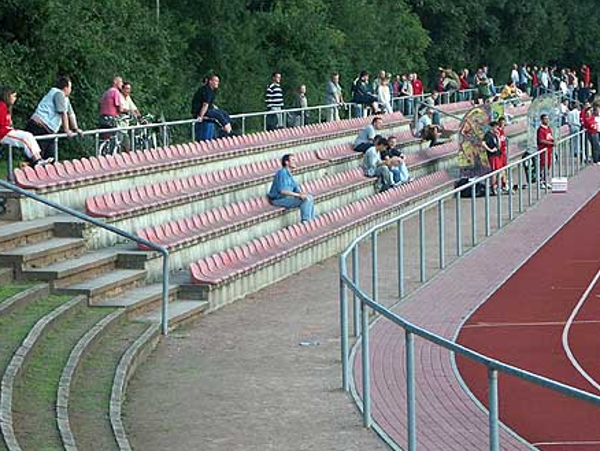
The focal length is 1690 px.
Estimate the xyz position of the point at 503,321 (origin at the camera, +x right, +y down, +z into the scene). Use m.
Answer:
(2.40, 1.13, 19.99)

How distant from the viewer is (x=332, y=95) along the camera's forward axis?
41896mm

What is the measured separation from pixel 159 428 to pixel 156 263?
24.0 feet

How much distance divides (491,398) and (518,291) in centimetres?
1223

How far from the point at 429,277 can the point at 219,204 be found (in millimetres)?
4096

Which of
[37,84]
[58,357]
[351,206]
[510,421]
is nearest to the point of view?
[510,421]

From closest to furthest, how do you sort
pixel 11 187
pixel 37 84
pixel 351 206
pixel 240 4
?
pixel 11 187, pixel 351 206, pixel 37 84, pixel 240 4

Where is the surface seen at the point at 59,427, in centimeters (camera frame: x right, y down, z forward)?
(-180, 151, 1267)

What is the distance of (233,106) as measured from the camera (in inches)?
1869

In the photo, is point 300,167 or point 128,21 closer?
point 300,167

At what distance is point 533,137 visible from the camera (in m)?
40.3

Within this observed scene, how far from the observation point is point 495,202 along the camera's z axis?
101 ft

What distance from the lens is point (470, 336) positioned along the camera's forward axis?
18923 mm

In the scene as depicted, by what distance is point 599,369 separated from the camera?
1640 cm

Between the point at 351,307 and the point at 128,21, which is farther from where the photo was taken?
the point at 128,21

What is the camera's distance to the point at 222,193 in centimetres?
2652

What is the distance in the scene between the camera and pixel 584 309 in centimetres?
2078

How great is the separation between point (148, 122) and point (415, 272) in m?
9.58

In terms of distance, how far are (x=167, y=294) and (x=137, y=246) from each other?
7.66ft

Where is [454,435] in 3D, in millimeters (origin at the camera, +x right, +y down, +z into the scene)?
(1182, 1608, 12978)

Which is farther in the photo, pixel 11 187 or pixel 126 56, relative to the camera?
pixel 126 56

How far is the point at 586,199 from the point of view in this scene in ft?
121

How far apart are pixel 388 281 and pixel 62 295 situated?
5.53 metres
